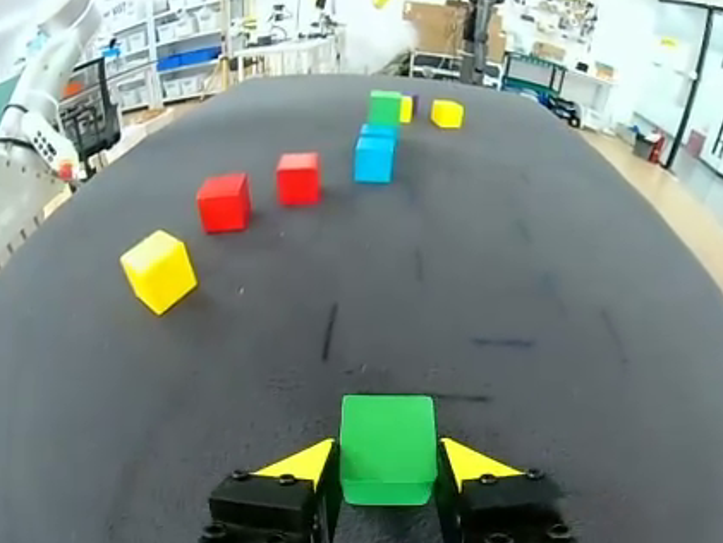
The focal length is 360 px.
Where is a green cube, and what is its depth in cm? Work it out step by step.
Position in the image: (387, 432)
Opposite edges: (340, 451), (437, 451)
Span in pixels = 437 - 340 = 97 px
Real span ≈ 2.8 cm
Depth = focal length * real span / span in pixels = 360 * 2.8 / 97 = 10.4 cm
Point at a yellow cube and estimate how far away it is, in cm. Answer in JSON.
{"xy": [158, 268], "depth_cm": 15.6}
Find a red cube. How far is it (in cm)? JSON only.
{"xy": [224, 203], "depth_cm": 20.8}
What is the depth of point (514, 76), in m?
3.403
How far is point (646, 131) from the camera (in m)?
3.526
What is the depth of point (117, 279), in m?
0.186
